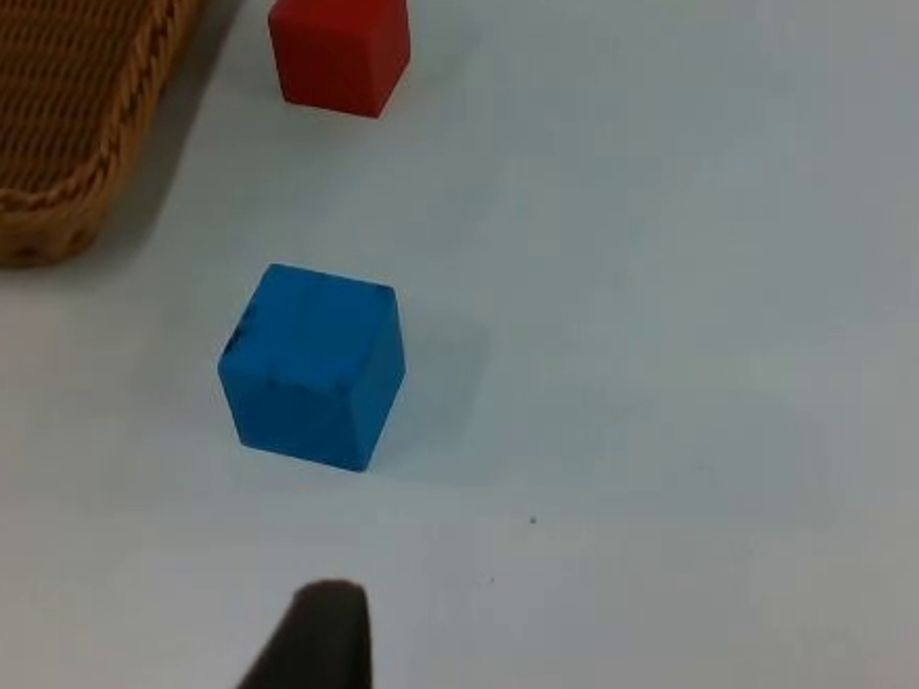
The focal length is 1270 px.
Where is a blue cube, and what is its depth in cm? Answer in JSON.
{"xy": [312, 357], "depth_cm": 43.0}
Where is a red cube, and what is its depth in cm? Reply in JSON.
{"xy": [340, 15], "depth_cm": 55.4}
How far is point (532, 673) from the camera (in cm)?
40.5
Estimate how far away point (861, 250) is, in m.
0.508
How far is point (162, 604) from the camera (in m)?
0.431
